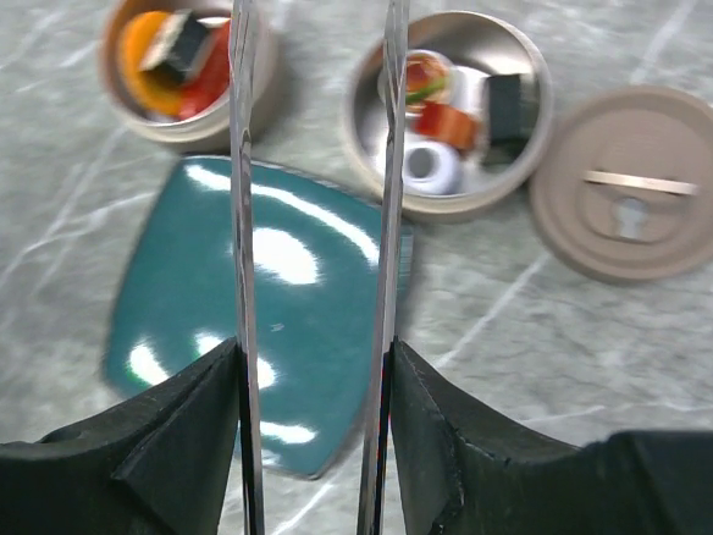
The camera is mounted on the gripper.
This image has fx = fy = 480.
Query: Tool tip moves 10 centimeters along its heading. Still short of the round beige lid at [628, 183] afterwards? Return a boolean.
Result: true
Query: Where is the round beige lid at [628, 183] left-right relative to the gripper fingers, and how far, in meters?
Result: Should be 0.161 meters to the right.
